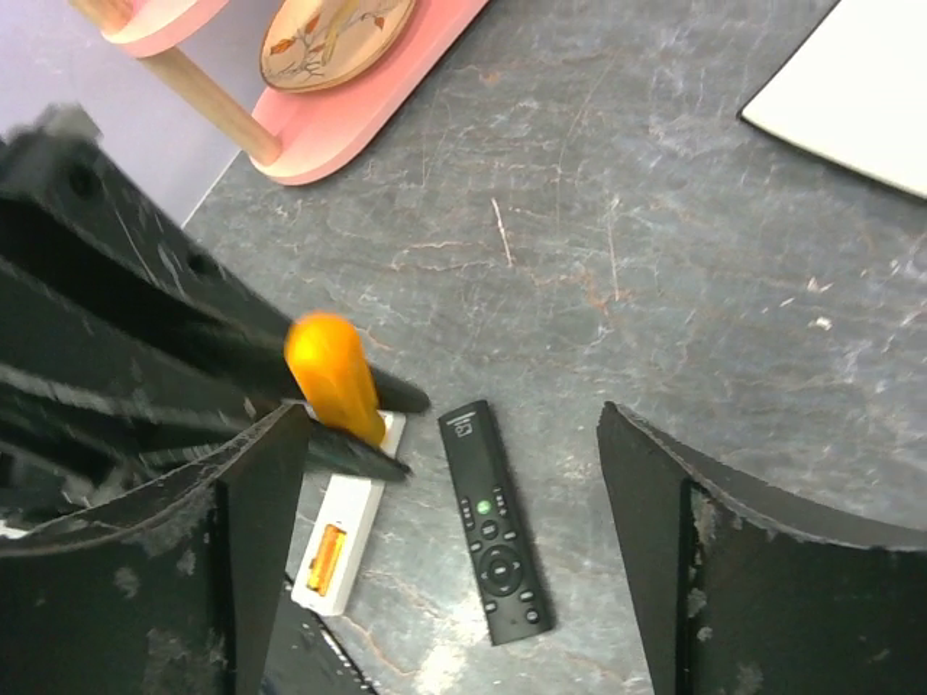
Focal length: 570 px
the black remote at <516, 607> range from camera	334 millimeters
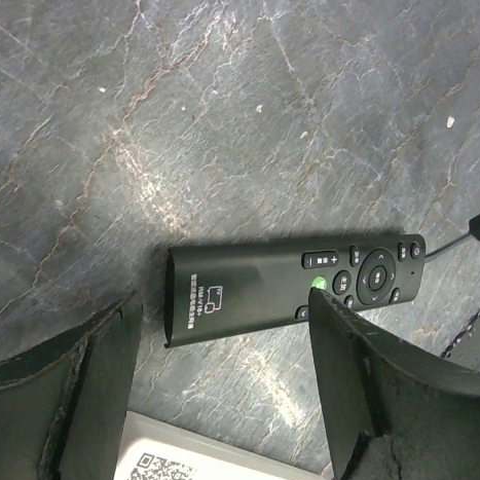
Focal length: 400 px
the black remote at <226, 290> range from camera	157 millimeters
